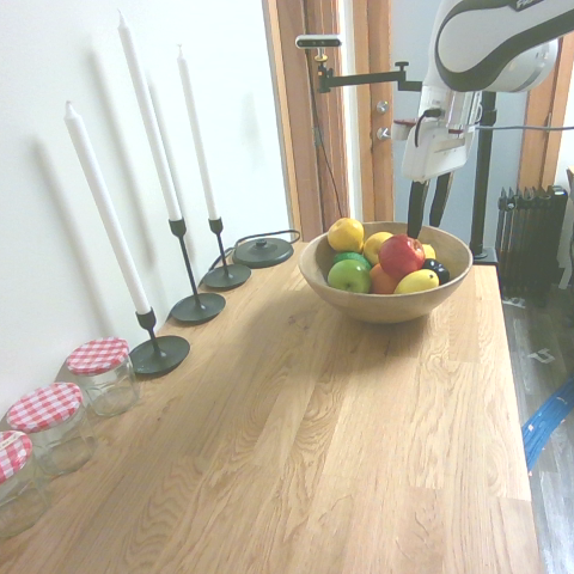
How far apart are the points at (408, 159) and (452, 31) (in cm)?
17.3
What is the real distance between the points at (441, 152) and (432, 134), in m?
0.057
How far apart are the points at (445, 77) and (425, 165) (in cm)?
12.3
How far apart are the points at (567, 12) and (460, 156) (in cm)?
31.6
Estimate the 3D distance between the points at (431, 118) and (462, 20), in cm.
14.8
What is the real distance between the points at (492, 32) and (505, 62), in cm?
3.7
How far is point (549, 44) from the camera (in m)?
0.587
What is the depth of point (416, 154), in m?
0.662
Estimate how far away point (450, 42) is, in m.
0.546
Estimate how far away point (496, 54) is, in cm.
52.4
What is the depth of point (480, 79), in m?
0.551
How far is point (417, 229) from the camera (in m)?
0.751
